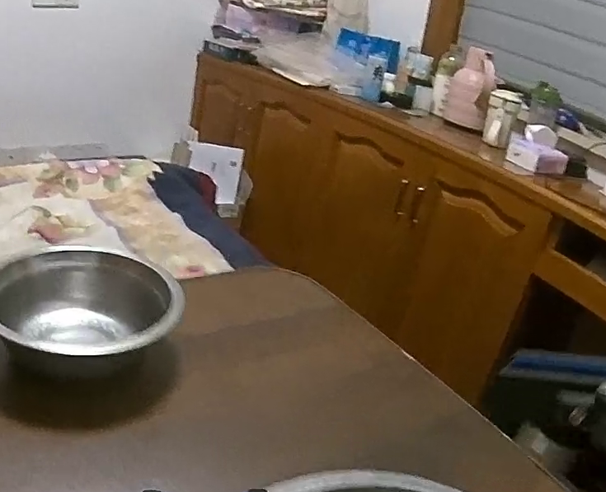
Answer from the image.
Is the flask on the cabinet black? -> No, it's pink.
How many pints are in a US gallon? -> There are 8 pints in a US gallon.
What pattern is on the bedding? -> It has a floral pattern with pink flowers and green leaves.
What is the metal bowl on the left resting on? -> It is resting on a brown table.
I'd like to know the distance between the steel bowl at (78,310) and the surface at (110,484). Reply in plain English. -> Approximately 15.6 cm.
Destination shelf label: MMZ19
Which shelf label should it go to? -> It should go to the shelf labelled MMZ19.
Pick the nearer of the surface at (359,371) and the surface at (290,136). Reply in plain English. -> Closer: the surface at (359,371)
